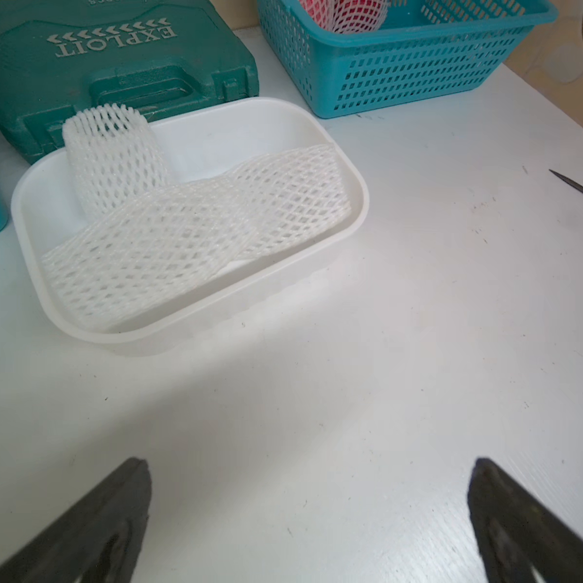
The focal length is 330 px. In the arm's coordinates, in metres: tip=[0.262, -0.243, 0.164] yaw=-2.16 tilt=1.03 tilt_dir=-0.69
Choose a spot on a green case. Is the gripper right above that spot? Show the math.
Green case: at (107, 55)
Spot straight below the gripper: (272, 490)
Error right in the image ≈ -0.187 m
Error up in the image ≈ 0.341 m
Image right, in the arm's axes = (cos(yaw), sin(yaw)) = (cos(-2.16), sin(-2.16)) = (-0.556, -0.831)
Image up, in the arm's axes = (-sin(yaw), cos(yaw)) = (0.831, -0.556)
Move = error right × image right + error up × image up = -0.187 × (-0.556, -0.831) + 0.341 × (0.831, -0.556) = (0.387, -0.034) m
Target = tip + move = (0.262, -0.243) + (0.387, -0.034) = (0.649, -0.277) m
Length of the move = √(0.387² + (-0.034)²) = 0.388 m
Lined up (within 0.02 m)? 0.388 ≥ 0.02, so no
